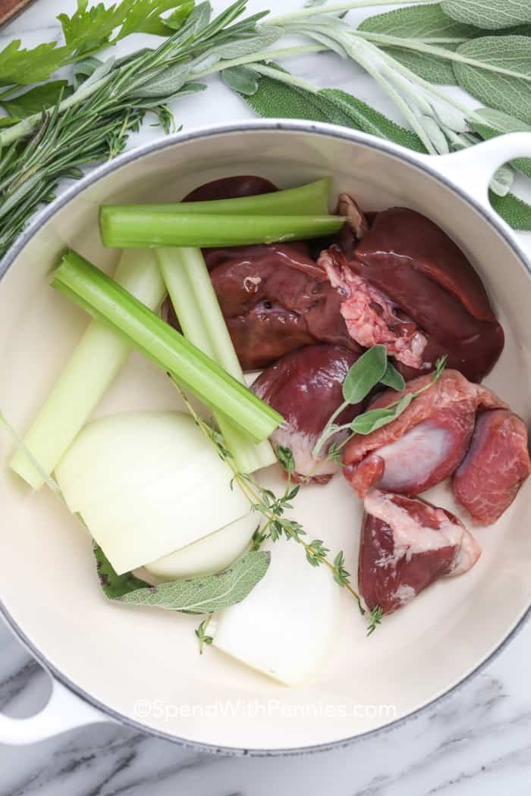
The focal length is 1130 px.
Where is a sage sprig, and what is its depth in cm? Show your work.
Pixel: (186, 587)
Edge pixels: (102, 590), (261, 578)
Apparent span = sqrt((261 - 102)**2 + (590 - 578)**2) = 159 px
Actual span ~ 6.7 cm
Depth = focal length * actual span / apparent span = 1130 * 6.7 / 159 = 47.6 cm
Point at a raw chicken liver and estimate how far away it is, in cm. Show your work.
Pixel: (416, 296)
Edge pixels: (358, 242), (492, 365)
Apparent span = sqrt((492 - 358)**2 + (365 - 242)**2) = 182 px
Actual span ~ 7.7 cm
Depth = focal length * actual span / apparent span = 1130 * 7.7 / 182 = 47.8 cm
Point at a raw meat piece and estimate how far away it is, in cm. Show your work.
Pixel: (418, 437)
Edge pixels: (353, 487), (485, 387)
Apparent span = sqrt((485 - 353)**2 + (487 - 387)**2) = 166 px
Actual span ~ 7.2 cm
Depth = focal length * actual span / apparent span = 1130 * 7.2 / 166 = 49.0 cm
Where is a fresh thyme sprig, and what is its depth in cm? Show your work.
Pixel: (274, 506)
Edge pixels: (170, 374), (363, 613)
Apparent span = sqrt((363 - 170)**2 + (613 - 374)**2) = 307 px
Actual span ~ 13.1 cm
Depth = focal length * actual span / apparent span = 1130 * 13.1 / 307 = 48.2 cm
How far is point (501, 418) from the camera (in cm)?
48.5
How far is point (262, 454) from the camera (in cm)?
48.8
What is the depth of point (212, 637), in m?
0.496
